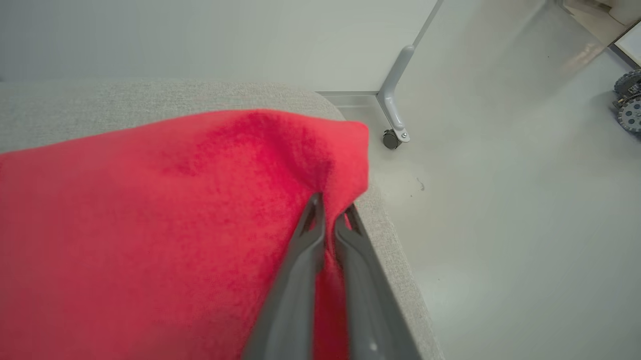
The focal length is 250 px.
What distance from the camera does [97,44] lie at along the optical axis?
0.460 meters

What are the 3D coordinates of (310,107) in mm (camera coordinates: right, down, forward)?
(-12, -87, 302)

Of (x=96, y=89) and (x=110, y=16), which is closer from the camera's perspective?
(x=96, y=89)

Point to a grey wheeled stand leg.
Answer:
(396, 115)

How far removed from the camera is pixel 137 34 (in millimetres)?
469

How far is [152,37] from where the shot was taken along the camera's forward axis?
1.586 feet

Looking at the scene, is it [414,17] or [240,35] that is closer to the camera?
[240,35]

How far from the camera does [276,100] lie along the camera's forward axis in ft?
0.964

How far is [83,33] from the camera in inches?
17.13

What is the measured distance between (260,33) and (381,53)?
341 mm

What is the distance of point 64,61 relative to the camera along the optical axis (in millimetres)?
463

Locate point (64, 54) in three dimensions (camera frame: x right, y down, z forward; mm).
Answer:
(-503, -244, 453)

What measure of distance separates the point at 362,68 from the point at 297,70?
192 millimetres

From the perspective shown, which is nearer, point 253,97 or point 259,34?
point 253,97

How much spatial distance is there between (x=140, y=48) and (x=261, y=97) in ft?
1.321

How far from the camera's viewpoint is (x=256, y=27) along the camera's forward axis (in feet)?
1.741

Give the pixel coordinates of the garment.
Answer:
[150, 225]

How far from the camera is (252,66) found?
24.05 inches

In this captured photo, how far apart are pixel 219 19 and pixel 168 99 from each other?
356 millimetres
